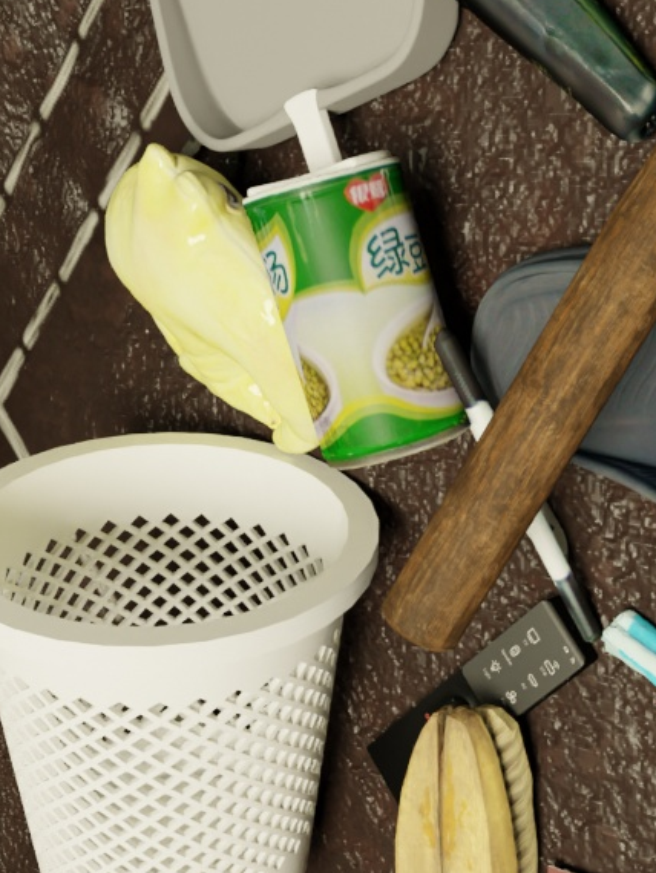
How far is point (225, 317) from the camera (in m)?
0.642
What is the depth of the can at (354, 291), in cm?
59.2
